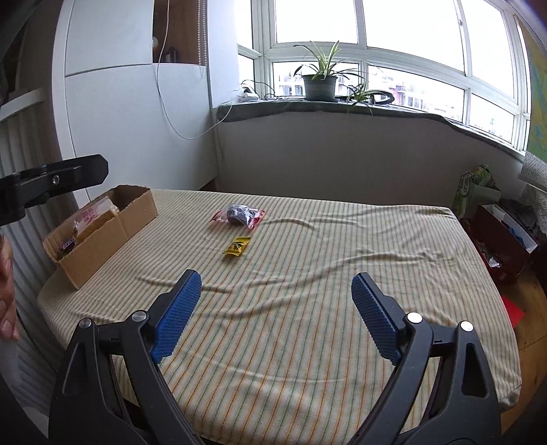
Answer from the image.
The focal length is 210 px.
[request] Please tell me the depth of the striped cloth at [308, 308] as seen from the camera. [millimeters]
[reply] Roughly 217 mm.
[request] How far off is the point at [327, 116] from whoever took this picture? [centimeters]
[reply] 67.9 cm.
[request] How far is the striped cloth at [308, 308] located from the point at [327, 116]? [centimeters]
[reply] I'd say 67.0 cm.
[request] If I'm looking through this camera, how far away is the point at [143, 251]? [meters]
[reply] Its depth is about 0.306 m.
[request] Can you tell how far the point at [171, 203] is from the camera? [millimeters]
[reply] Around 449 mm.
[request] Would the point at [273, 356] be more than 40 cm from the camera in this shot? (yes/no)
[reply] No.
